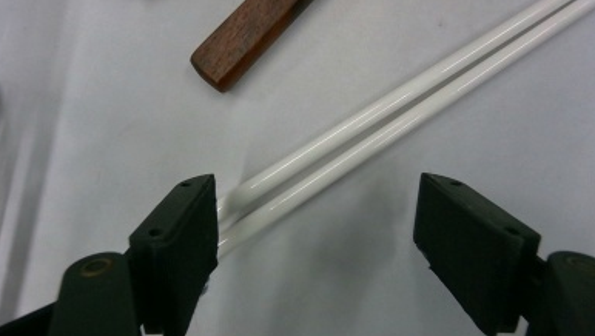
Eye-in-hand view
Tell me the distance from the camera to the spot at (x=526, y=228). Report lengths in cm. Somewhere near 6.6 centimeters.
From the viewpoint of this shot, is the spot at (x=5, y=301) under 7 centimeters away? nope
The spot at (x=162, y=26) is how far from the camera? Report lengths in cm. Somewhere near 12.0 centimeters.
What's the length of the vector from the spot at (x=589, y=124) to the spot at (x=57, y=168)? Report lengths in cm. 18.8 centimeters or so.
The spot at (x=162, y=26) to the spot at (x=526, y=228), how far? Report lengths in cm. Approximately 12.5 centimeters.
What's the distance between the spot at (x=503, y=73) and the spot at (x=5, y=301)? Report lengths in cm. Roughly 20.1 centimeters in a straight line.
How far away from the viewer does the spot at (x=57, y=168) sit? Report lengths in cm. Close to 12.4 centimeters.
